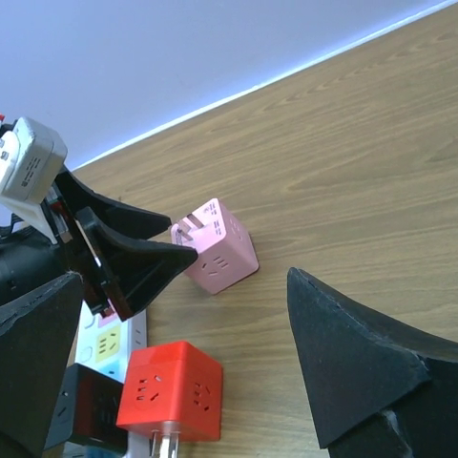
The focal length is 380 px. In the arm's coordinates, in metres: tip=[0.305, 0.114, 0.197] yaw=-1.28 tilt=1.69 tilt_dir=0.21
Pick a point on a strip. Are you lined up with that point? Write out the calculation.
Strip: at (114, 342)
Where the gripper would land if lowered straight down: (343, 425)
Gap right in the picture ≈ -0.190 m
Gap up in the picture ≈ 0.111 m
Picture right, in the arm's axes = (cos(yaw), sin(yaw)) = (cos(-1.28), sin(-1.28)) = (0.287, -0.958)
Picture up, in the arm's axes = (-sin(yaw), cos(yaw)) = (0.958, 0.287)
Move = gap right * picture right + gap up * picture up = -0.190 * (0.287, -0.958) + 0.111 * (0.958, 0.287) = (0.052, 0.214) m
New position = tip + move = (0.305, 0.114) + (0.052, 0.214) = (0.357, 0.328) m
Distance to move = sqrt(0.052^2 + 0.214^2) = 0.220 m
Lined up (within 0.02 m)? 0.220 >= 0.02, so no
